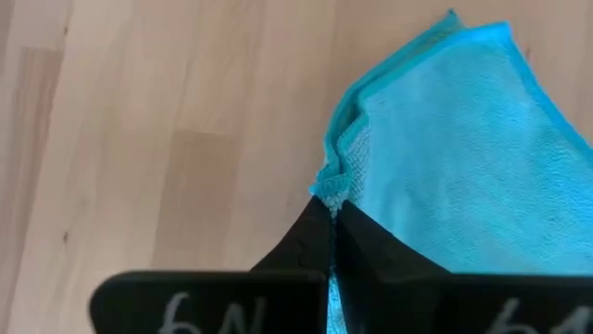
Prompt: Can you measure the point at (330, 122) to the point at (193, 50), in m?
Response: 0.107

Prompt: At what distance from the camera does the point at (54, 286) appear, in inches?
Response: 8.1

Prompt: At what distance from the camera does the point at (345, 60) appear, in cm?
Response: 19.3

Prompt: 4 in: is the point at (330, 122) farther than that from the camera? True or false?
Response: true

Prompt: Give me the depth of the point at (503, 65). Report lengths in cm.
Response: 17.6

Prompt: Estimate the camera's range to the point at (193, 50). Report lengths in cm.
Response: 20.5

